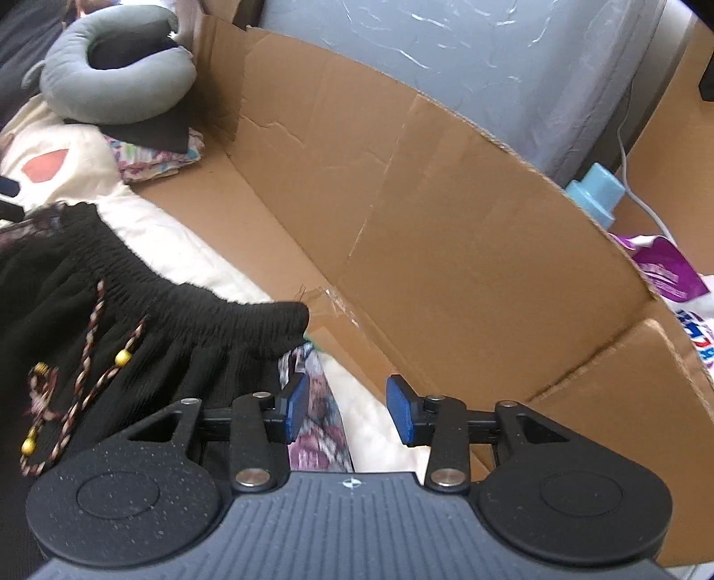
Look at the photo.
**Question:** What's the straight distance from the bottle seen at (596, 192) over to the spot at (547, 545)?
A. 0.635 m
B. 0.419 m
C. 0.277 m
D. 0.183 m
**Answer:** C. 0.277 m

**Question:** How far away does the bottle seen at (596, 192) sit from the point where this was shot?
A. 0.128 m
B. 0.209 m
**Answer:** B. 0.209 m

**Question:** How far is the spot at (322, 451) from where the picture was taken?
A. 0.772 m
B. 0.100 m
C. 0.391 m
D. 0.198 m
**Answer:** D. 0.198 m

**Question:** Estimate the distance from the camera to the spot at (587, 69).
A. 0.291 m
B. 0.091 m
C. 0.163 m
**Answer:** C. 0.163 m

